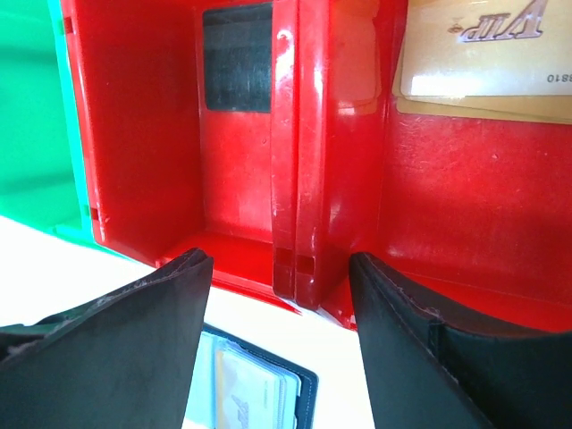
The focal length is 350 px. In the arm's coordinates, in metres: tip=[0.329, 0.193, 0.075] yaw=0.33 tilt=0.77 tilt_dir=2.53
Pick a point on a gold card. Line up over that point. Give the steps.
Gold card: pixel (485, 48)
Where the gripper would land: (331, 220)
Gap right in the image ≈ 0.066 m
Gap up in the image ≈ 0.085 m
Image right, in the arm's axes = (cos(yaw), sin(yaw)) = (cos(0.33), sin(0.33)) = (0.946, 0.324)
Image up, in the arm's axes = (-sin(yaw), cos(yaw)) = (-0.324, 0.946)
Move = gap right × image right + gap up × image up = 0.066 × (0.946, 0.324) + 0.085 × (-0.324, 0.946) = (0.035, 0.102) m
New position = tip + move = (0.329, 0.193) + (0.035, 0.102) = (0.364, 0.295) m
Distance to move = √(0.035² + 0.102²) = 0.108 m
Lined up before the move (within 0.02 m)? 0.108 ≥ 0.02, so no
